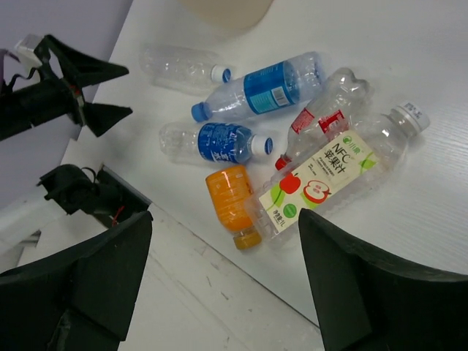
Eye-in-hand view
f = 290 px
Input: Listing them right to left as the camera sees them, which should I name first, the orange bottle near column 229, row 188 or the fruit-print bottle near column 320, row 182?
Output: the fruit-print bottle
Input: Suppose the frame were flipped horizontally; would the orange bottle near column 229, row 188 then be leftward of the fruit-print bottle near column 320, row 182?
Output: no
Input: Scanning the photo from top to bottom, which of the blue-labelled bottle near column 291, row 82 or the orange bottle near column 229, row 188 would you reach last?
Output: the orange bottle
